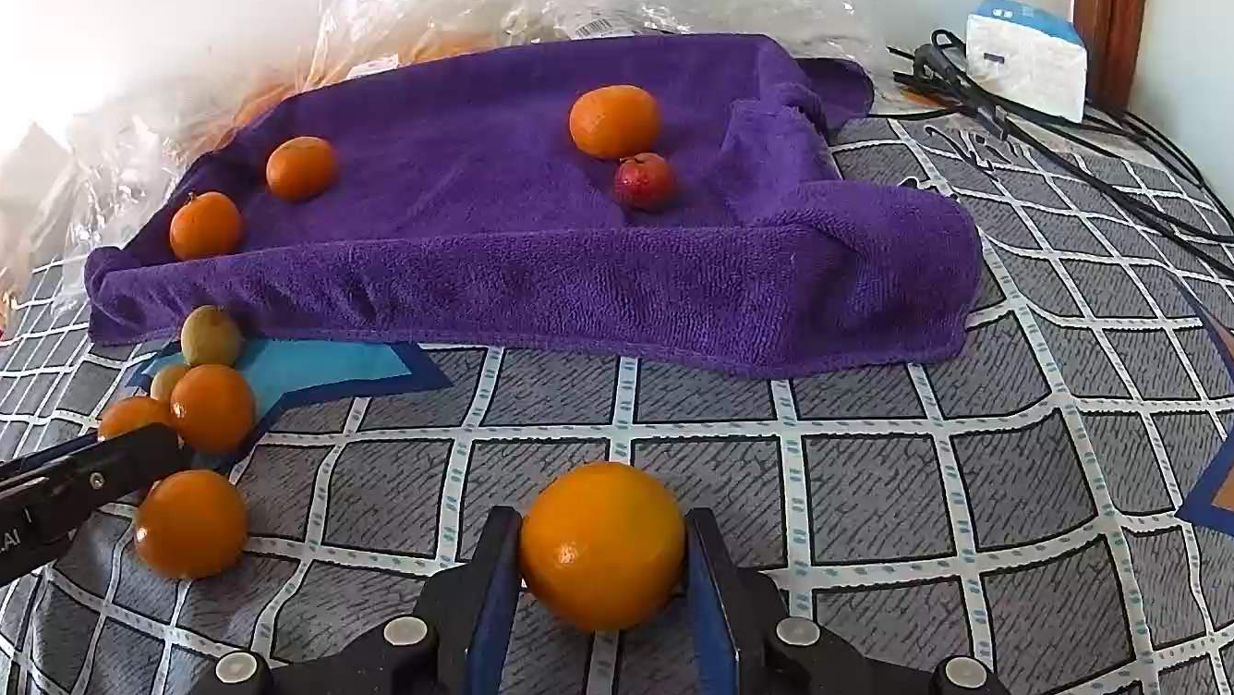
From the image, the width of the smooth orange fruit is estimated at 1.3 inches.
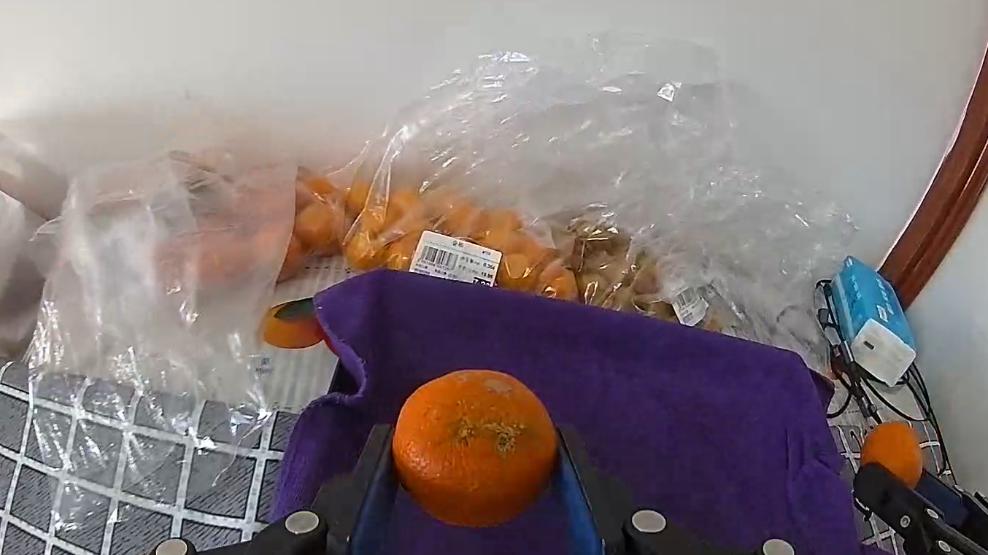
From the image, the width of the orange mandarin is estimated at 1.5 inches.
